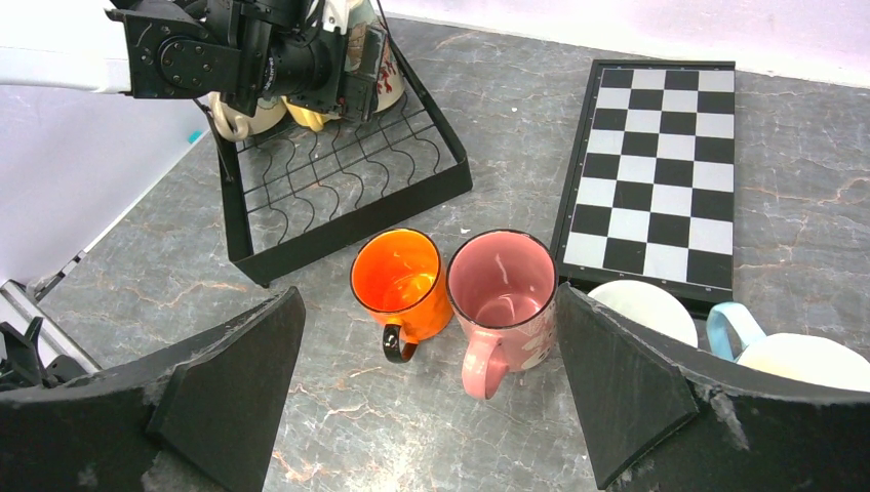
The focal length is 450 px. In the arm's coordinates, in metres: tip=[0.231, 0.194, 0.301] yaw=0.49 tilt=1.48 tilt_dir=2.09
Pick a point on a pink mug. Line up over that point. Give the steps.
Pink mug: at (503, 292)
Spot straight below the gripper: (507, 448)
Gap right in the picture ~ 0.009 m
Gap up in the picture ~ 0.139 m
Picture right, in the arm's axes = (cos(yaw), sin(yaw)) = (cos(0.49), sin(0.49)) = (0.882, 0.471)
Picture up, in the arm's axes = (-sin(yaw), cos(yaw)) = (-0.471, 0.882)
Move = gap right * picture right + gap up * picture up = 0.009 * (0.882, 0.471) + 0.139 * (-0.471, 0.882) = (-0.058, 0.127) m
Target = tip + move = (0.231, 0.194) + (-0.058, 0.127) = (0.173, 0.321) m
Length of the move = sqrt((-0.058)**2 + 0.127**2) = 0.140 m
Already lined up (within 0.02 m)? 0.140 >= 0.02, so no
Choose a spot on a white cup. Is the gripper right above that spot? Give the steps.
White cup: at (646, 308)
Spot straight below the gripper: (507, 448)
Gap right in the picture ~ 0.118 m
Gap up in the picture ~ 0.077 m
Picture right, in the arm's axes = (cos(yaw), sin(yaw)) = (cos(0.49), sin(0.49)) = (0.882, 0.471)
Picture up, in the arm's axes = (-sin(yaw), cos(yaw)) = (-0.471, 0.882)
Move = gap right * picture right + gap up * picture up = 0.118 * (0.882, 0.471) + 0.077 * (-0.471, 0.882) = (0.068, 0.123) m
Target = tip + move = (0.231, 0.194) + (0.068, 0.123) = (0.299, 0.317) m
Length of the move = sqrt(0.068**2 + 0.123**2) = 0.141 m
Lined up (within 0.02 m)? 0.141 >= 0.02, so no
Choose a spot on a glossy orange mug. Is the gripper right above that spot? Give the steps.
Glossy orange mug: at (402, 282)
Spot straight below the gripper: (507, 448)
Gap right in the picture ~ -0.098 m
Gap up in the picture ~ 0.168 m
Picture right, in the arm's axes = (cos(yaw), sin(yaw)) = (cos(0.49), sin(0.49)) = (0.882, 0.471)
Picture up, in the arm's axes = (-sin(yaw), cos(yaw)) = (-0.471, 0.882)
Move = gap right * picture right + gap up * picture up = -0.098 * (0.882, 0.471) + 0.168 * (-0.471, 0.882) = (-0.166, 0.102) m
Target = tip + move = (0.231, 0.194) + (-0.166, 0.102) = (0.065, 0.296) m
Length of the move = sqrt((-0.166)**2 + 0.102**2) = 0.195 m
Lined up (within 0.02 m)? 0.195 >= 0.02, so no
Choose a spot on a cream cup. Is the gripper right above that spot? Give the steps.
Cream cup: at (811, 359)
Spot straight below the gripper: (507, 448)
Gap right in the picture ~ 0.200 m
Gap up in the picture ~ 0.026 m
Picture right, in the arm's axes = (cos(yaw), sin(yaw)) = (cos(0.49), sin(0.49)) = (0.882, 0.471)
Picture up, in the arm's axes = (-sin(yaw), cos(yaw)) = (-0.471, 0.882)
Move = gap right * picture right + gap up * picture up = 0.200 * (0.882, 0.471) + 0.026 * (-0.471, 0.882) = (0.164, 0.117) m
Target = tip + move = (0.231, 0.194) + (0.164, 0.117) = (0.395, 0.311) m
Length of the move = sqrt(0.164**2 + 0.117**2) = 0.201 m
Lined up (within 0.02 m)? 0.201 >= 0.02, so no
